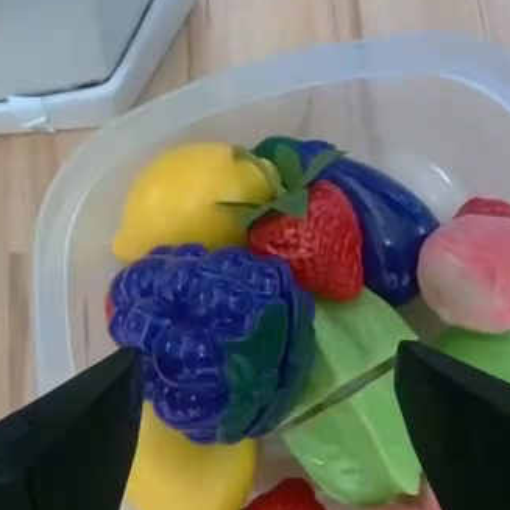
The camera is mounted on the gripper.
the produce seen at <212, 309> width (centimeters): 5
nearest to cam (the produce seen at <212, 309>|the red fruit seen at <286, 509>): produce
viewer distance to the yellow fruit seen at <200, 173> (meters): 0.15
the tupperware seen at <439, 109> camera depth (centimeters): 20
